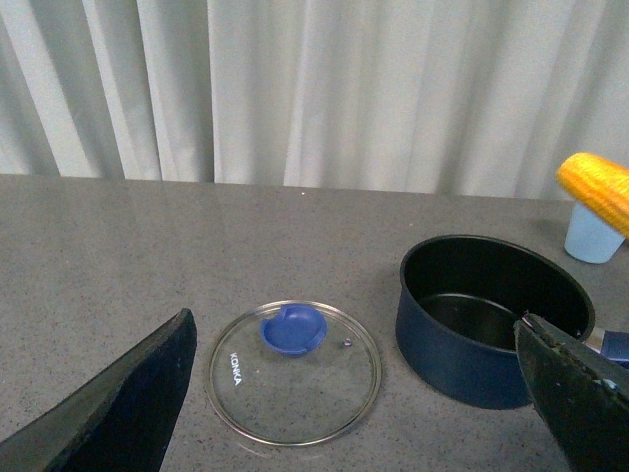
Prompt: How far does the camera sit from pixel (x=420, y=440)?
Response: It's about 32.2 centimeters away.

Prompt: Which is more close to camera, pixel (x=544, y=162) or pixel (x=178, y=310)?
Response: Going with pixel (x=178, y=310).

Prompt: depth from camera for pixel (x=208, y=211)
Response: Close to 66.2 centimeters.

